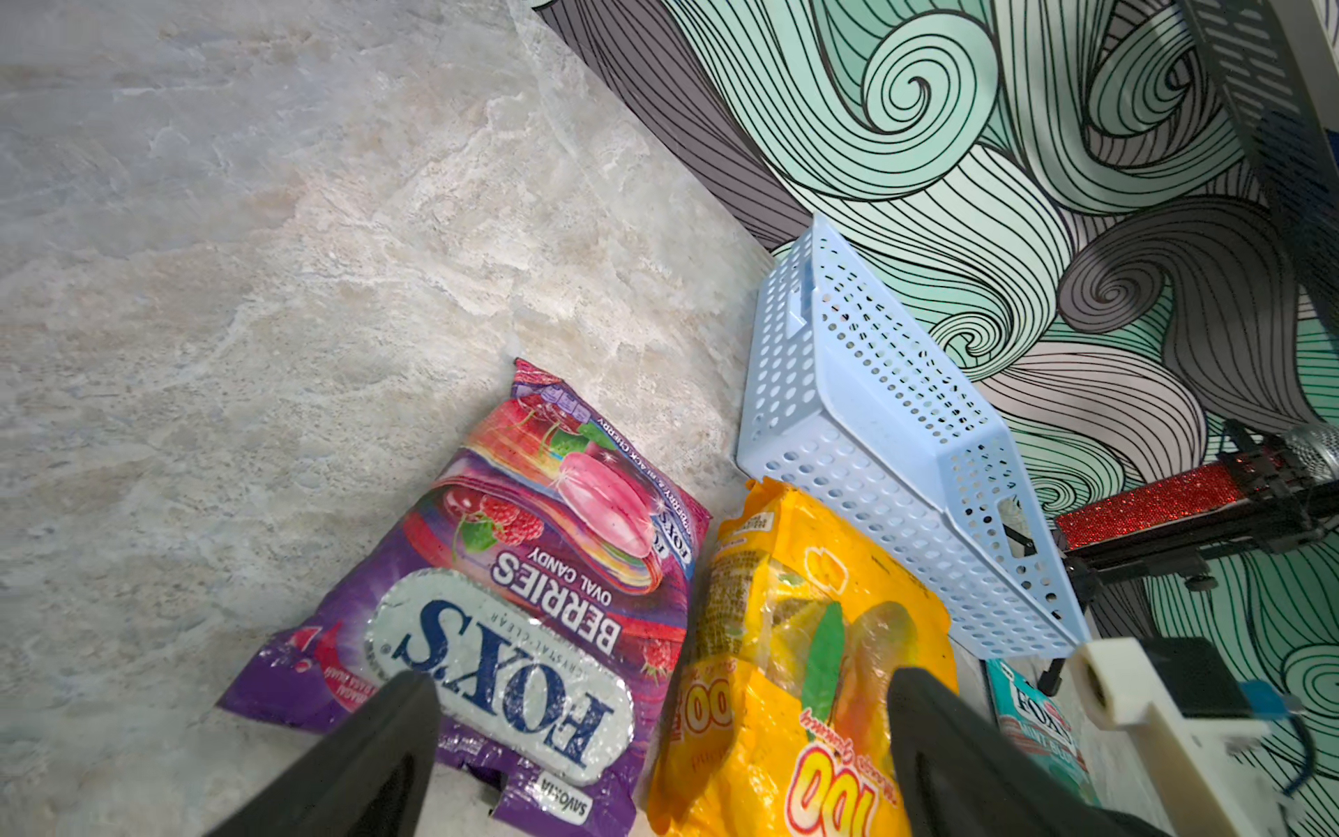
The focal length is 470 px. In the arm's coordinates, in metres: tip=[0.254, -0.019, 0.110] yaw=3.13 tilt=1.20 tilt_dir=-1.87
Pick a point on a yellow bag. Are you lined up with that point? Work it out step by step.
Yellow bag: pixel (816, 617)
Spot straight below the gripper: (505, 729)
Offset right in the image ~ 0.145 m
Offset up in the image ~ 0.052 m
Image right, in the arm's axes = (cos(yaw), sin(yaw)) = (cos(3.13), sin(3.13)) = (-1.000, 0.012)
Image up, in the arm's axes = (-sin(yaw), cos(yaw)) = (-0.012, -1.000)
Move = offset right * image right + offset up * image up = 0.145 * (-1.000, 0.012) + 0.052 * (-0.012, -1.000) = (-0.146, -0.050) m
Goal = tip + move = (0.254, -0.019) + (-0.146, -0.050) = (0.108, -0.069) m
Distance to move = sqrt((-0.146)**2 + (-0.050)**2) = 0.154 m
Lined up (within 0.02 m)? 0.154 >= 0.02, so no
